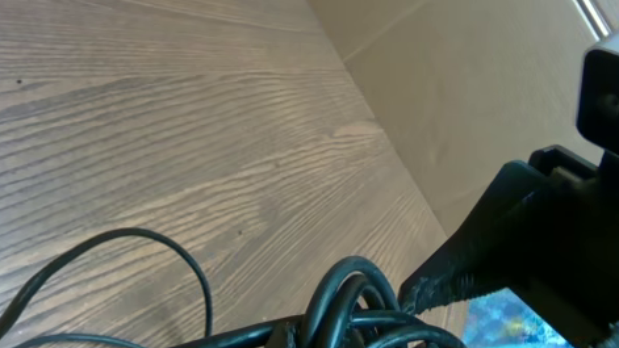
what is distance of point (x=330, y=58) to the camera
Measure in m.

0.886 meters.

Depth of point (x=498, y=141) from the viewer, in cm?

The camera is 83.9 centimeters from point (x=498, y=141).

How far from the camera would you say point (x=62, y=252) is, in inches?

Around 11.2 inches.

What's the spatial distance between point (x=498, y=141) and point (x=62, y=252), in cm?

Approximately 78.2 centimeters.

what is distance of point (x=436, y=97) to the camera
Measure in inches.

34.3 inches from the camera.

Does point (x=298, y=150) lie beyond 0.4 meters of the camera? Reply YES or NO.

YES

